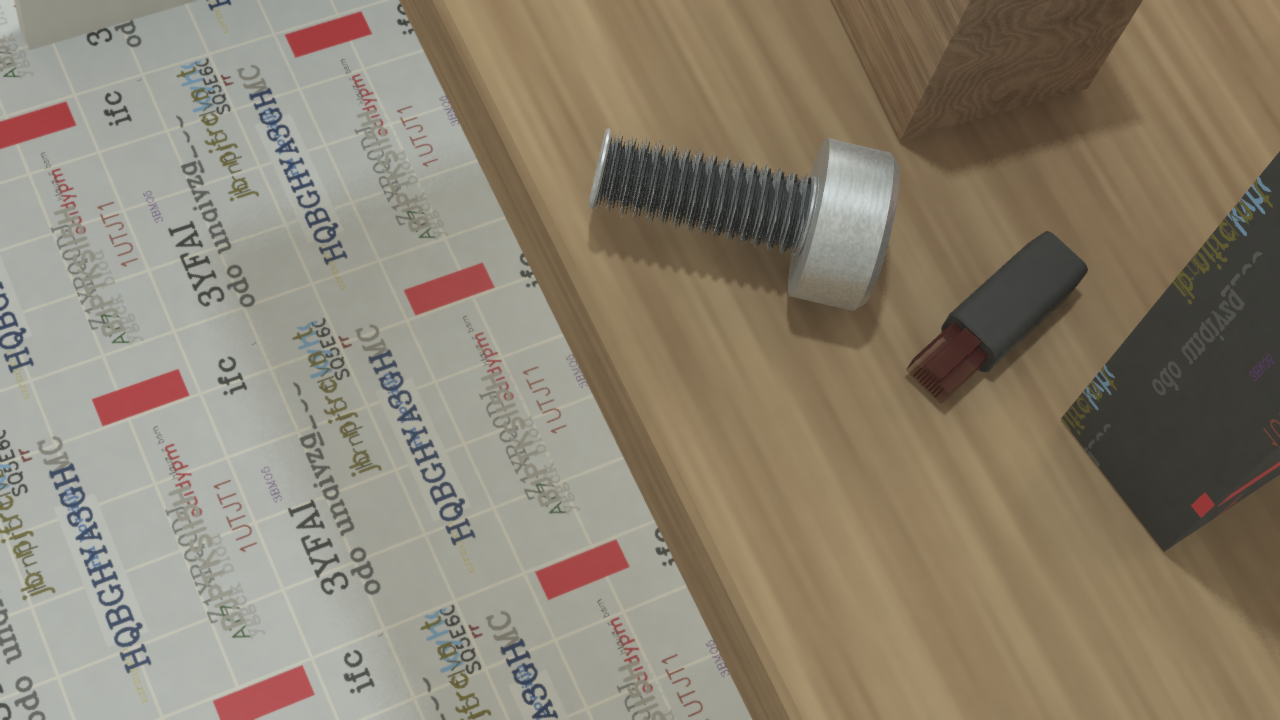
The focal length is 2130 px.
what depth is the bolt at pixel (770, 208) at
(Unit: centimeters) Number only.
49.1
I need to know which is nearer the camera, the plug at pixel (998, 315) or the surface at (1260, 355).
surface at (1260, 355)
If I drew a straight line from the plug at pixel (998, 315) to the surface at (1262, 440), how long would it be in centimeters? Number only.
8.0
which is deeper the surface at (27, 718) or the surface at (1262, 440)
surface at (27, 718)
